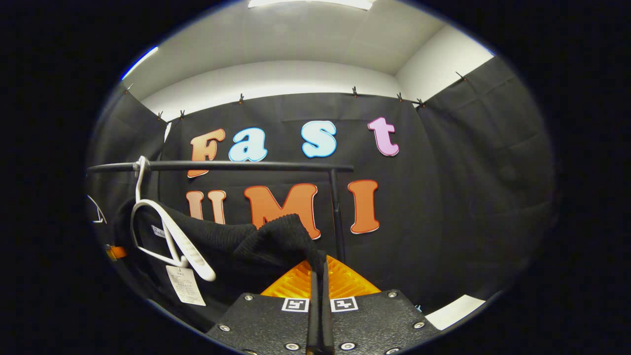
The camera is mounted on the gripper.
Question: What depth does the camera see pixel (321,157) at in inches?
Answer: approx. 34.6 in

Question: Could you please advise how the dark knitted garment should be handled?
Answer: Grip gently, avoid snagging or stretching.

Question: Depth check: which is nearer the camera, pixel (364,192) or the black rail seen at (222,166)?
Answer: the black rail seen at (222,166)

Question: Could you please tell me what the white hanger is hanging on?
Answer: The white hanger is hanging on the black rail.

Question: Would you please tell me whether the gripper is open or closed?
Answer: The gripper looks closed or nearly closed, with its orange fingers close together around some dark fabric.

